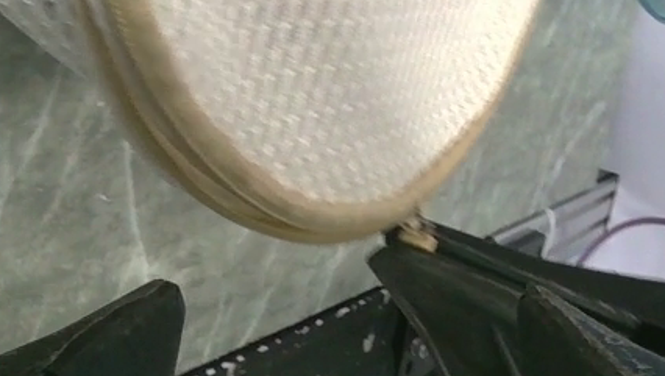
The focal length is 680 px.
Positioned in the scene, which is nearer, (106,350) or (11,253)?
(106,350)

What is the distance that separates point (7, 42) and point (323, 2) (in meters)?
0.115

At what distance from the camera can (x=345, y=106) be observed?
14.4 cm

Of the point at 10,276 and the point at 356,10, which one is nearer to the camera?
the point at 356,10

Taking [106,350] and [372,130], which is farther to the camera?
[372,130]

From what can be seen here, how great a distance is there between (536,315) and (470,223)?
349mm

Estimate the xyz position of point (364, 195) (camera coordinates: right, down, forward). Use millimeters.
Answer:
(8, 2, 155)

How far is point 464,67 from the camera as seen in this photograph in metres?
0.174

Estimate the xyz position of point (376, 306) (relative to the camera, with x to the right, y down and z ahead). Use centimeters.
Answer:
(2.7, 7.1, 40.1)

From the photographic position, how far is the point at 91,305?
0.819ft

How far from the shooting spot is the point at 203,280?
0.288m

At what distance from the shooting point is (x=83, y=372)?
100 mm

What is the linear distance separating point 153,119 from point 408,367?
360 millimetres

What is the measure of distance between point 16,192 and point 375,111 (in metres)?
0.127

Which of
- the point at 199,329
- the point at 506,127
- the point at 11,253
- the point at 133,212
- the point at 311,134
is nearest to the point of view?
the point at 311,134

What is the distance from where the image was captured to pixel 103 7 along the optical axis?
4.24 inches

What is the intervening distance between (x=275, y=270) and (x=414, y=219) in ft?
0.504

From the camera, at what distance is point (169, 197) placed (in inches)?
10.33

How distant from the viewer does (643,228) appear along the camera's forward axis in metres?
0.678

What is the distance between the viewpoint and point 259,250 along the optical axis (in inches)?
12.21

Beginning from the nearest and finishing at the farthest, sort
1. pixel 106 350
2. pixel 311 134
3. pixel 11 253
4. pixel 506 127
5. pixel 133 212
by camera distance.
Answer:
pixel 106 350
pixel 311 134
pixel 11 253
pixel 133 212
pixel 506 127

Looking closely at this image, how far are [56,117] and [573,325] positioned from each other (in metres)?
0.173

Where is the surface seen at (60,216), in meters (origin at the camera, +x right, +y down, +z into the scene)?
(-0.090, 0.010, 0.230)
